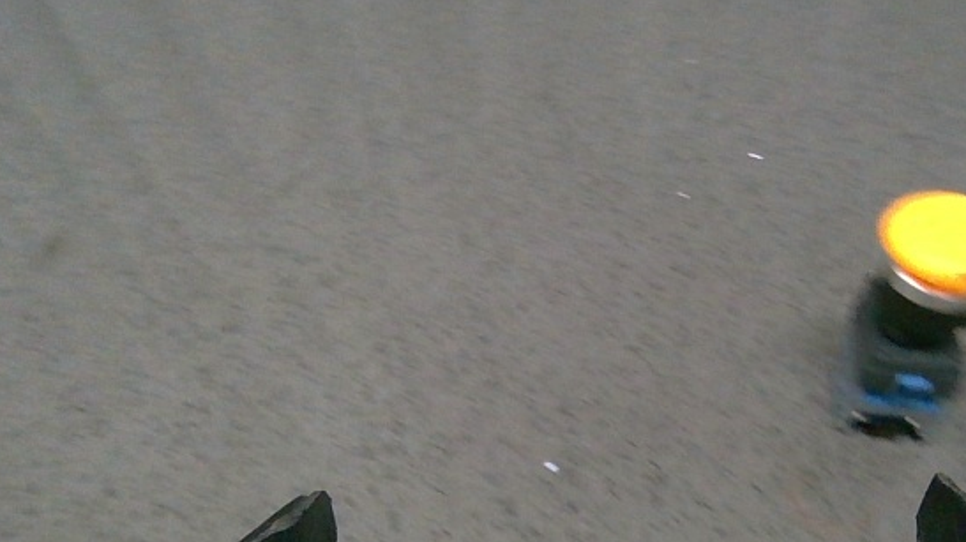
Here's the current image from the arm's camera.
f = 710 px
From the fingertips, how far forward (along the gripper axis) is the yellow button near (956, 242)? 11.2 centimeters.
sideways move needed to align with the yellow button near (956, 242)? 10.8 centimeters to the right.
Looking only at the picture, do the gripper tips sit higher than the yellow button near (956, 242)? No.
